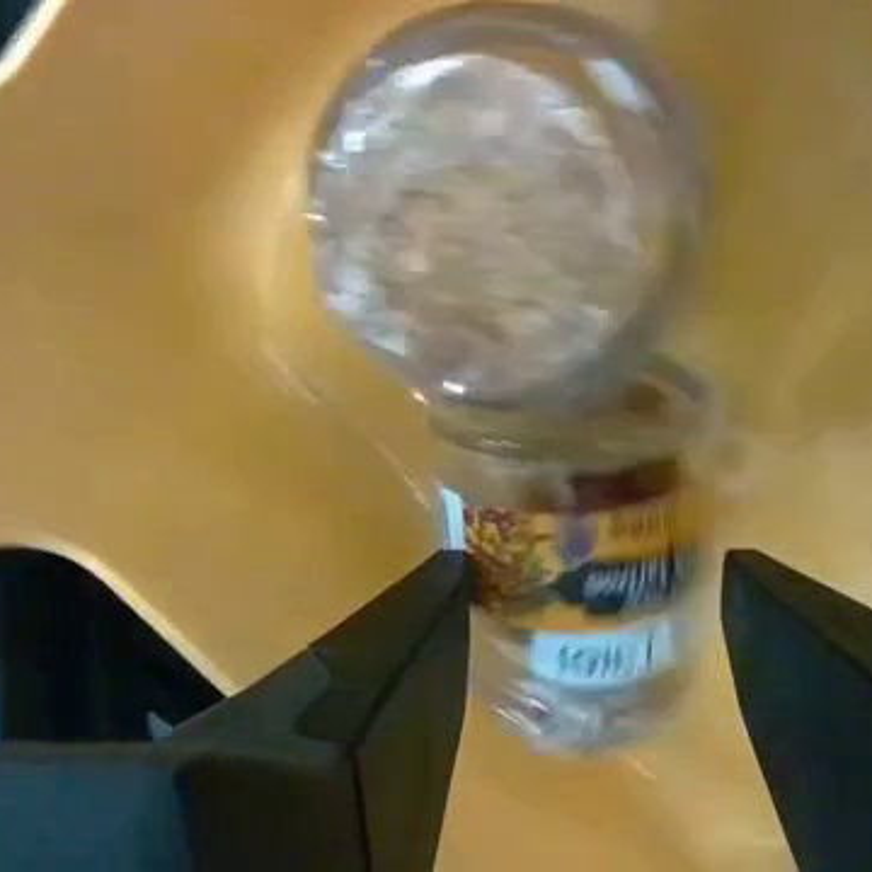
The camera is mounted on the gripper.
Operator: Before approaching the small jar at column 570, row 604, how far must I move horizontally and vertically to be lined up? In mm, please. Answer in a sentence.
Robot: Move 4 mm to the left and 3 mm down.
